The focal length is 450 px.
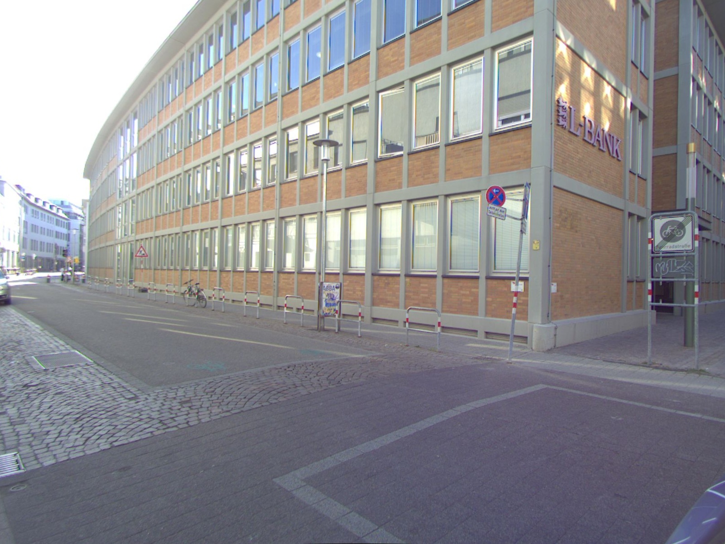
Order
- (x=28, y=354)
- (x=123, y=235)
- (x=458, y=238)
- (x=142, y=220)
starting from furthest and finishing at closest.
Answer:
(x=123, y=235) → (x=142, y=220) → (x=458, y=238) → (x=28, y=354)

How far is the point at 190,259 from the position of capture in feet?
77.3

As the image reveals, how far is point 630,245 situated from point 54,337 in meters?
15.0

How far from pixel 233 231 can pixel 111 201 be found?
2690 cm

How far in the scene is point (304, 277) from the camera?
51.7 feet

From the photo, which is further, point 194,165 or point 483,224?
point 194,165

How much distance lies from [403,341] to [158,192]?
2391 cm

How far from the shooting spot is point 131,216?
34.3 m

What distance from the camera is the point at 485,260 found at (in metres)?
10.5

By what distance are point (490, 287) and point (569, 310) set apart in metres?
1.95

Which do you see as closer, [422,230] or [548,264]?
[548,264]

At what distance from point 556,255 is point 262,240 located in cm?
1149

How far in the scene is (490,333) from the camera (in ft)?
34.4

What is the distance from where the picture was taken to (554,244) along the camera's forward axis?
31.8 ft

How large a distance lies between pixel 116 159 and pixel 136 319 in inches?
1259

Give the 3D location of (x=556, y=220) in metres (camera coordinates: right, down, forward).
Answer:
(4.30, -1.11, 9.98)

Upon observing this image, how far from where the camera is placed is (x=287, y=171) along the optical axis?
16878mm

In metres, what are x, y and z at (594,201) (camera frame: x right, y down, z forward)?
(5.92, -1.74, 11.48)

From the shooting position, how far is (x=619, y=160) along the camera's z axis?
12.7m

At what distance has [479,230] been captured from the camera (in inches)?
424

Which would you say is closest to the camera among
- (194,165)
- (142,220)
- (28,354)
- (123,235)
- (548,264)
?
(28,354)

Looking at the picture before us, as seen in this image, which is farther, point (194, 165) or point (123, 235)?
point (123, 235)

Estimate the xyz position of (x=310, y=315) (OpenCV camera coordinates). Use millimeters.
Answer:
(-1726, 1381, 14982)
